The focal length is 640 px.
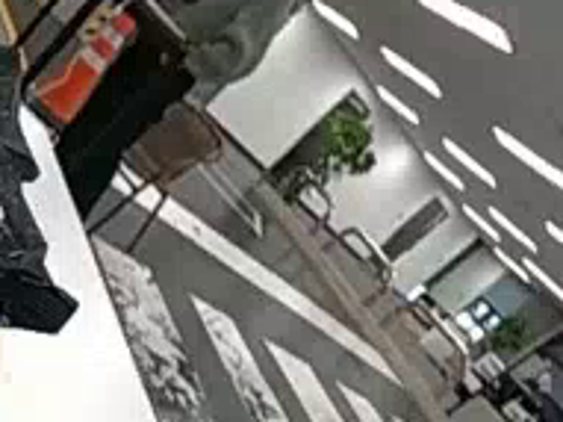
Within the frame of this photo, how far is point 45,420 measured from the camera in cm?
41.9

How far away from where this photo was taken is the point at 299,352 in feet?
14.099

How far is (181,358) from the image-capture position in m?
2.695

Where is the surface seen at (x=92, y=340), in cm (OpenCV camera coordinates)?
(-17.1, 11.7, 55.6)

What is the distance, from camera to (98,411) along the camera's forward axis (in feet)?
1.574

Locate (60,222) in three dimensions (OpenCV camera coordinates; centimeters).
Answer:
(-25.2, 1.3, 70.4)

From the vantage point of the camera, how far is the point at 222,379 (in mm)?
2870

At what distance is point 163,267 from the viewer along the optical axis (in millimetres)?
3443

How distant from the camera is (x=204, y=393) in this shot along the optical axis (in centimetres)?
261.7

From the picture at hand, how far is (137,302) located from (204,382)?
1.510 feet

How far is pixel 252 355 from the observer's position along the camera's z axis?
3474 mm

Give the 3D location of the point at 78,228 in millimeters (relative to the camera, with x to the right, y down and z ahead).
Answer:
(-241, 21, 736)

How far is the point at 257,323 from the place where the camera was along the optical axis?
4.053 m
